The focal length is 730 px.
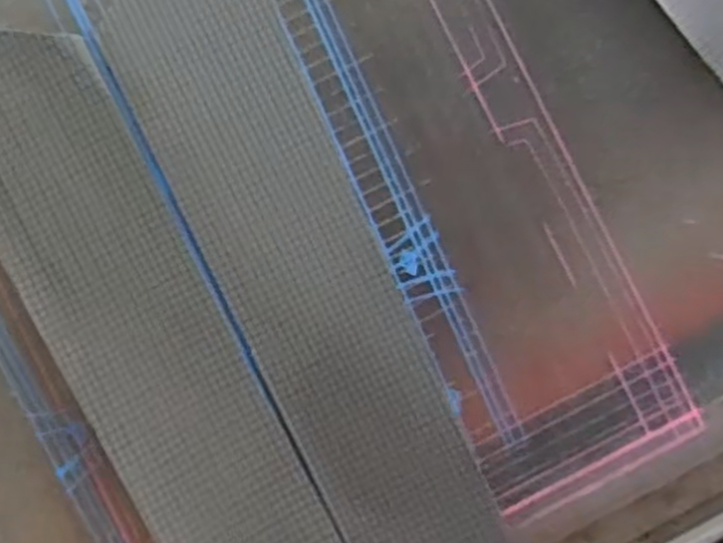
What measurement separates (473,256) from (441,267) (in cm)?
2.0

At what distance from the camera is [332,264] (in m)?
0.430

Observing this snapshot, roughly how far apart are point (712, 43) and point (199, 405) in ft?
1.199

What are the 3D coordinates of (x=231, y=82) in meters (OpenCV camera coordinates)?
(-0.077, -0.110, 0.415)

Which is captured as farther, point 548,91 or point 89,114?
point 548,91

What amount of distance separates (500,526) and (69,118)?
13.37 inches

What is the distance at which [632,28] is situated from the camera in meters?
0.457

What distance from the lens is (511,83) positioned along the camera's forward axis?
447mm

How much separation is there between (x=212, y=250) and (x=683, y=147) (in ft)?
0.917

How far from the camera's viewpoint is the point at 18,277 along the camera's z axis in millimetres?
385

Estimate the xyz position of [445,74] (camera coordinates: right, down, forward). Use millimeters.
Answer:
(45, -116, 439)

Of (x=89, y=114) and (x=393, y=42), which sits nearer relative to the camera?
(x=89, y=114)

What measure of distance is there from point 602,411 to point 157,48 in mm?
333

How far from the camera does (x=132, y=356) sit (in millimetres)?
403

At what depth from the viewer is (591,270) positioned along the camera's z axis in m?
0.459

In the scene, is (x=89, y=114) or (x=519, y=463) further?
(x=519, y=463)

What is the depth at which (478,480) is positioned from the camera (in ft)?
1.463

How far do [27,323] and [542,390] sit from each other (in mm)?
298

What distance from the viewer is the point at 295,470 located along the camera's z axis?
1.378 feet

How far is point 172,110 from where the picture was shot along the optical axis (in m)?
0.406

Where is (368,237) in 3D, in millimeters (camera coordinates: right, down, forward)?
(1, -21, 432)
